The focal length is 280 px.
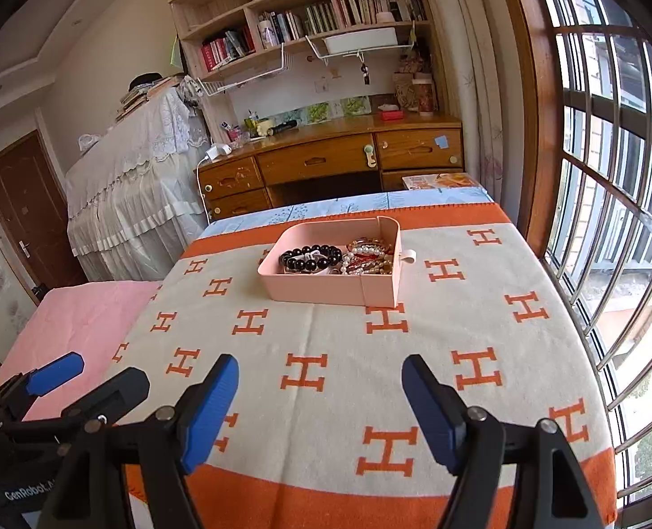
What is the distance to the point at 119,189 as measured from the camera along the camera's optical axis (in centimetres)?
122.6

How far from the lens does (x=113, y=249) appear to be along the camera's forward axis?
1392mm

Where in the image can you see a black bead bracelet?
(310, 256)

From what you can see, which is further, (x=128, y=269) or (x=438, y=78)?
(x=128, y=269)

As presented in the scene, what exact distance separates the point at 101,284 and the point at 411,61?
1.78 metres

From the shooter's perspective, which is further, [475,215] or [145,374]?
[475,215]

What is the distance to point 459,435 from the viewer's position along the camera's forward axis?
0.06m

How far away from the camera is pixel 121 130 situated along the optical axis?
1177mm

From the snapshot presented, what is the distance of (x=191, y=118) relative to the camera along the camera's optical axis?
3.862 ft

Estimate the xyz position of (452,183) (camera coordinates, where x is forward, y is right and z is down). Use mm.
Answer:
(777, 398, -262)

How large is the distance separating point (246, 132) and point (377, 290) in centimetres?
144.7

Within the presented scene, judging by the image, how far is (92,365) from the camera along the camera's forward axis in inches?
20.30

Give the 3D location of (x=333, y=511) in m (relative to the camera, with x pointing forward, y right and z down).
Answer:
(0.146, 0.007, 0.189)

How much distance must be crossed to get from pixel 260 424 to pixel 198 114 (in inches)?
60.15

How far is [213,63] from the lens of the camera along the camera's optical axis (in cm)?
110.8

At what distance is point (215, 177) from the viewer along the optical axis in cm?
114.8

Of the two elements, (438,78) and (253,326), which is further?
(438,78)
